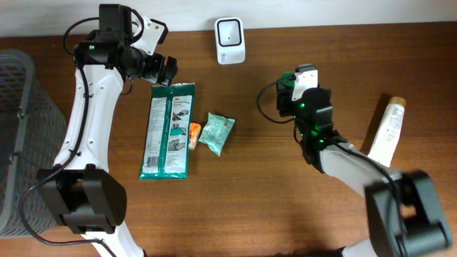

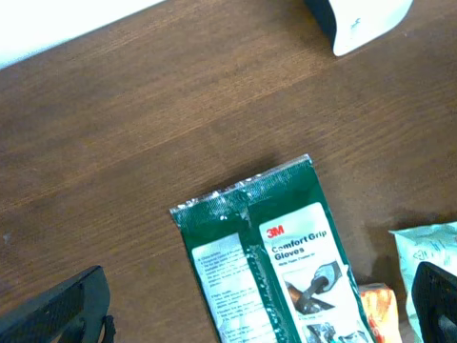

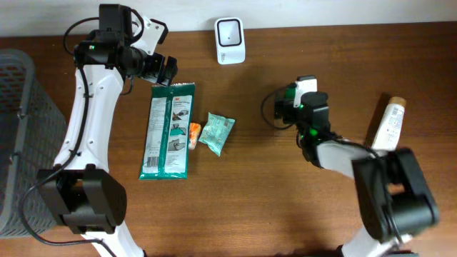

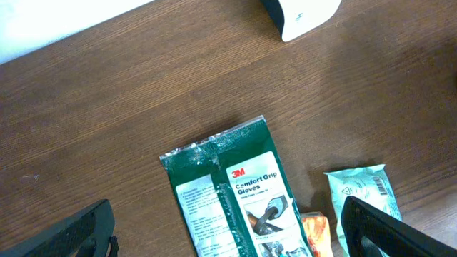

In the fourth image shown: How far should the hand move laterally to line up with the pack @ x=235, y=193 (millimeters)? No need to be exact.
9 to the right
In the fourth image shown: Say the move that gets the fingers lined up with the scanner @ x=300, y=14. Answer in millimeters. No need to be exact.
87 to the right, 74 up
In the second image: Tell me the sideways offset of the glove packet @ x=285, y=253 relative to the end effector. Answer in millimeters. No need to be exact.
20 to the right
